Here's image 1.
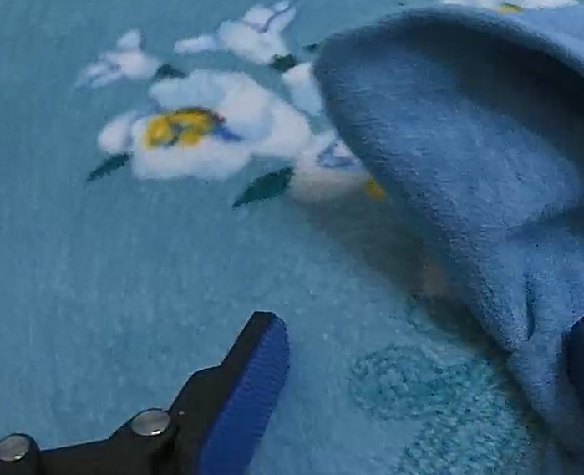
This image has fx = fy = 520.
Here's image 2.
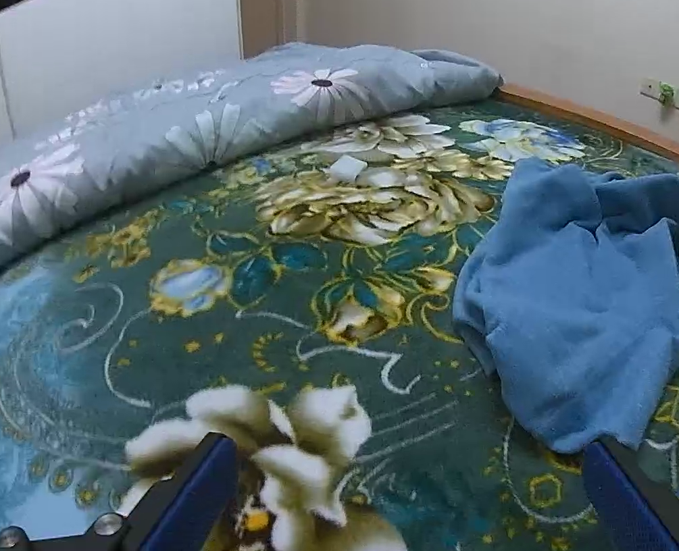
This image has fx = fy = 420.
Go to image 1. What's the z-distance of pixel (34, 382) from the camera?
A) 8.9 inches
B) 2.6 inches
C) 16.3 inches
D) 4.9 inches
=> D
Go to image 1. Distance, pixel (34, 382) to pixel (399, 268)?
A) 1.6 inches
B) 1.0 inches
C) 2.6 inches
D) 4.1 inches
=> D
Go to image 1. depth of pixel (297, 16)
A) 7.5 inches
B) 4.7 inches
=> A
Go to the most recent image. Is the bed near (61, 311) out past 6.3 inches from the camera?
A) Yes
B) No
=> A
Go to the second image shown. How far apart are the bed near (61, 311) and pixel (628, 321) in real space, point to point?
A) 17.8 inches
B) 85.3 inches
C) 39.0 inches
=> A
